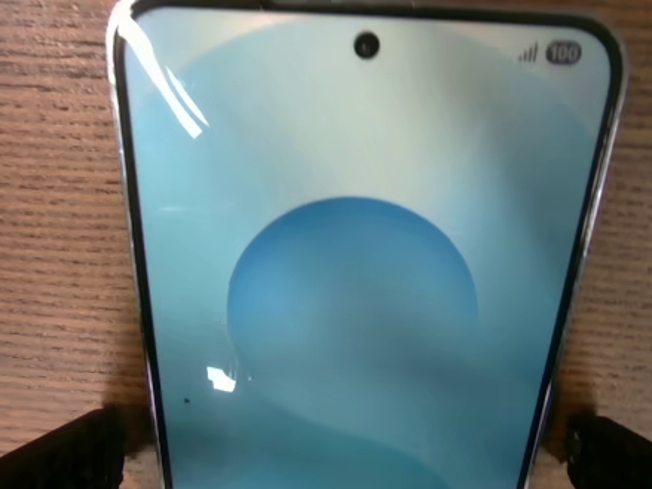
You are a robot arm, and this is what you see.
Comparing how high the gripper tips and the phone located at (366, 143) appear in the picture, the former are lower.
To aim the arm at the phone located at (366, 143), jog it 0.2 cm to the right and 5.6 cm up.
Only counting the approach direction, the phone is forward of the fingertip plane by 0.6 cm.
